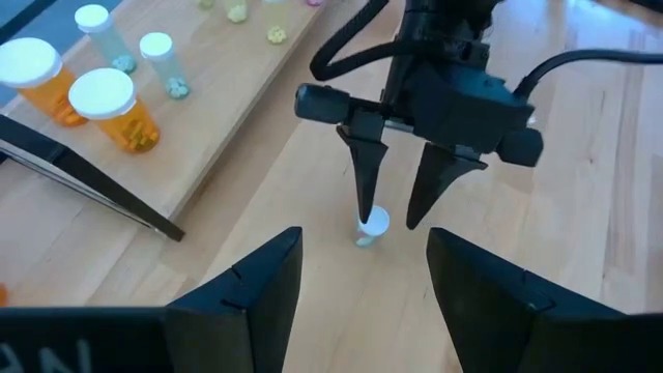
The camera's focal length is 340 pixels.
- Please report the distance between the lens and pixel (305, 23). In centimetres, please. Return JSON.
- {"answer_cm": 39.6}
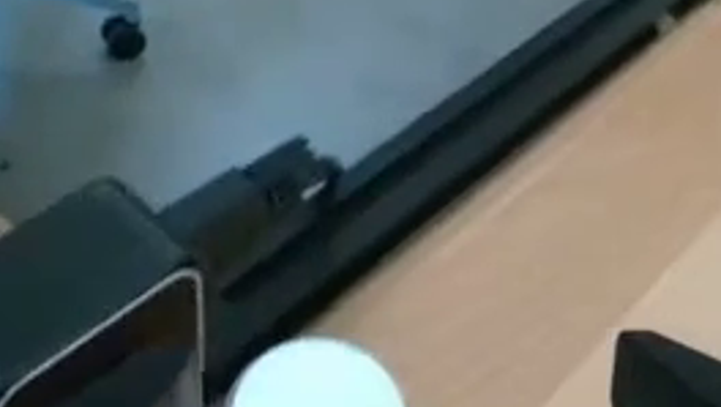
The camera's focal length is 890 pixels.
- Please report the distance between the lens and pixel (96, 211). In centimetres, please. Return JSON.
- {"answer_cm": 15.3}
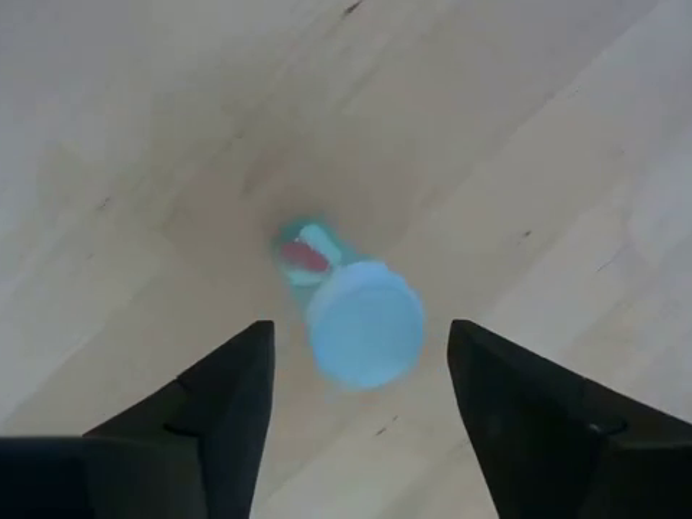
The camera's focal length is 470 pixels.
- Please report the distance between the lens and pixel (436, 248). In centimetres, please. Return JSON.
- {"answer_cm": 17.0}
